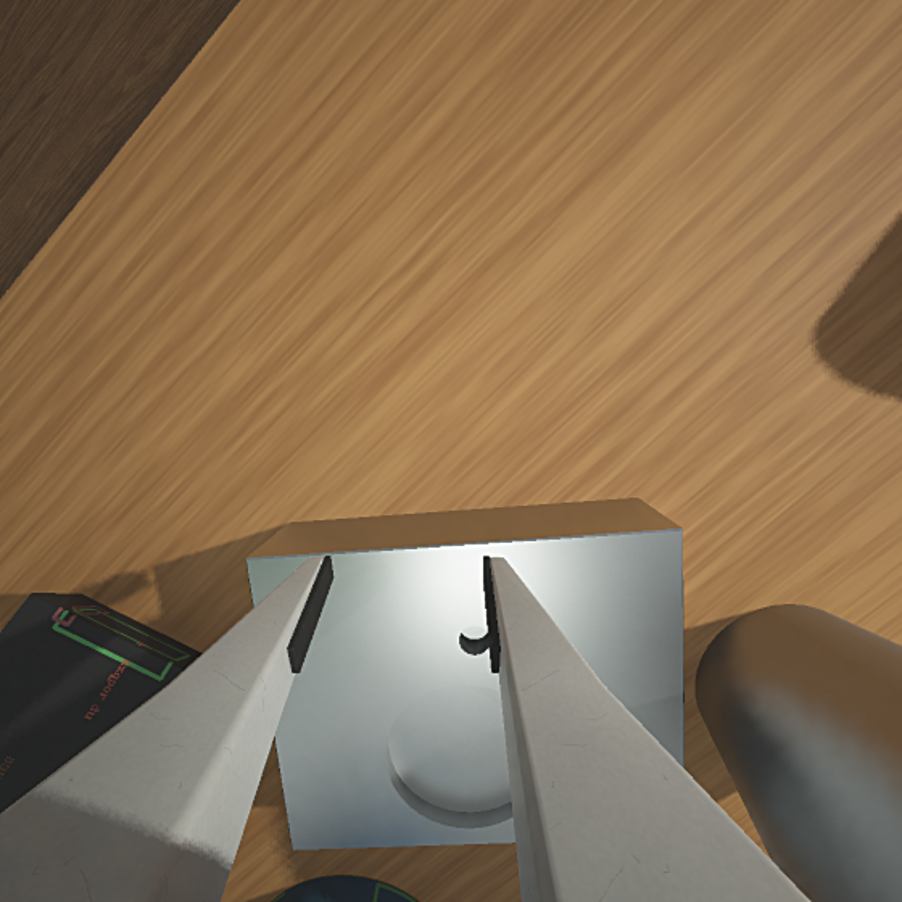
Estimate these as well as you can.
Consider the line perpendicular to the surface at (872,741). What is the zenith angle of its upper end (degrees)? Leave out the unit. 82
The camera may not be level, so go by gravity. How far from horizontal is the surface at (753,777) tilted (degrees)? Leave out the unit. 82
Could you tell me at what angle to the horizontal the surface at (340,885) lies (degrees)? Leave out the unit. 85
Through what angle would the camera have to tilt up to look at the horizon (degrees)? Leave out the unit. 81
